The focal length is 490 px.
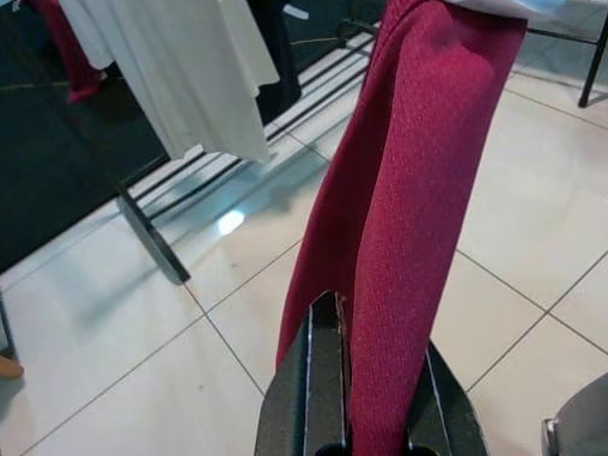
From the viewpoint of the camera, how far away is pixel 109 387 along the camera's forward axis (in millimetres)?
1151

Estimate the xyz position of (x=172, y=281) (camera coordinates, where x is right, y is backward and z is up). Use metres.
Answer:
(-0.351, -1.310, -0.143)

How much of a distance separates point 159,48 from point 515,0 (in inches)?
48.45

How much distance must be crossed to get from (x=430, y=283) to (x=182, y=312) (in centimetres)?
122.4

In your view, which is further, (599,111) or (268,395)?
(599,111)

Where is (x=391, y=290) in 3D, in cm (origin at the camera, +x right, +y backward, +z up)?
(1.3, -6.9, -0.9)

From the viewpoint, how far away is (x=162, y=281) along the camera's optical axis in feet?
4.333

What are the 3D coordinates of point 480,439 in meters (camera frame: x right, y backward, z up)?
(0.024, -0.067, -0.029)

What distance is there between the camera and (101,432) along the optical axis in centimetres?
108.2

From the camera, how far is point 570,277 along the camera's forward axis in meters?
1.033

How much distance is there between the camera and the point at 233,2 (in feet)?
3.415

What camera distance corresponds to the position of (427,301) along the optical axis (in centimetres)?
7.0

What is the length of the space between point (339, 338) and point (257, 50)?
1.187 meters

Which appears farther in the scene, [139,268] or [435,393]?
[139,268]

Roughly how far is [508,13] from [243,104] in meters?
1.249

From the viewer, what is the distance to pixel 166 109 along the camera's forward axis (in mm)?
1266

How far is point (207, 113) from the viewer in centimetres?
131.3

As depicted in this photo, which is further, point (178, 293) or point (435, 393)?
point (178, 293)

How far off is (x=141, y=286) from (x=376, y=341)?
1344mm

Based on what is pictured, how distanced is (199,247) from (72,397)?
0.475 m

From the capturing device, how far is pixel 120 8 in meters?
1.088
